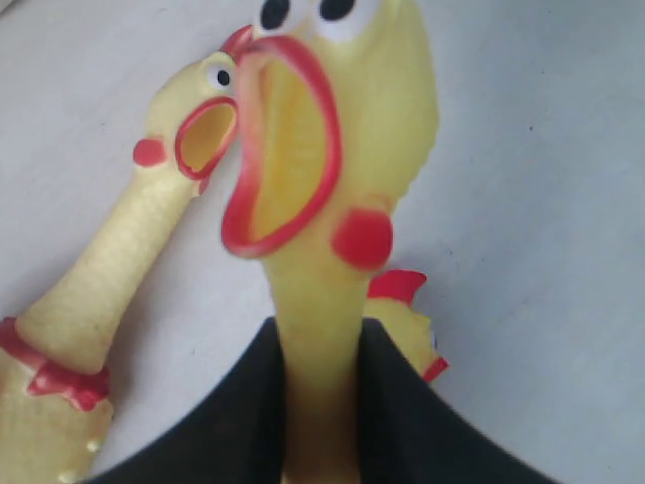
Comparing the surface at (220, 80) and the surface at (640, 414), the smaller distance from the camera belongs to the surface at (220, 80).
The distance between the camera and the surface at (604, 333) comes out to 0.293 metres.
Of the pair the surface at (560, 372) and the surface at (60, 395), the one farther out is the surface at (560, 372).
The surface at (640, 414) and the surface at (60, 395) are 0.300 metres apart.
The surface at (170, 169) sits 0.205 metres from the camera.
In camera coordinates, the surface at (589, 435) has a depth of 0.296 metres.
